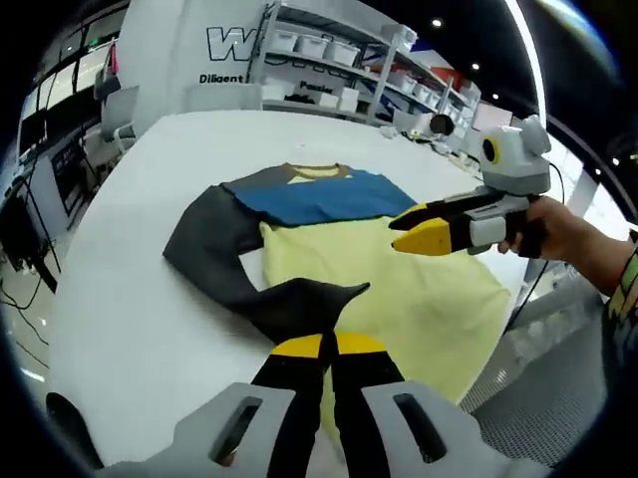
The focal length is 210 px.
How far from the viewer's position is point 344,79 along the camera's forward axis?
8.003 feet

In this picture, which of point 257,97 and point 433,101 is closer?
point 257,97

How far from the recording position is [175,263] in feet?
0.547

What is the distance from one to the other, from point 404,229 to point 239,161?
32.8cm

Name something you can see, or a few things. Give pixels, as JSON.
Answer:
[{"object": "white table", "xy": [119, 289]}]

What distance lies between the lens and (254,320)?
14.5cm

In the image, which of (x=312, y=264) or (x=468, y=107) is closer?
(x=312, y=264)

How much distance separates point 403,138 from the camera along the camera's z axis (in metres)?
1.244

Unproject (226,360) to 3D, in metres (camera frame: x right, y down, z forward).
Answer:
(-0.072, 0.091, 0.126)

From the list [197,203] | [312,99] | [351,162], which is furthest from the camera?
[312,99]

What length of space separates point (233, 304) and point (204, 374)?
0.206 ft

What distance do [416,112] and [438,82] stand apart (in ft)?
2.819

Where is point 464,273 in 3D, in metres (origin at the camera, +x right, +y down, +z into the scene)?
(0.218, 0.054, 0.273)

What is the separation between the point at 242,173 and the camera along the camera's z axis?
0.337m

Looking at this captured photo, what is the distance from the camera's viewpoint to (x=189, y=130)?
48.8 cm

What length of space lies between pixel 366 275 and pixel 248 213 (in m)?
0.159

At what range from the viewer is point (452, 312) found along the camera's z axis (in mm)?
211

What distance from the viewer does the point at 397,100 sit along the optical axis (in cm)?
300.5
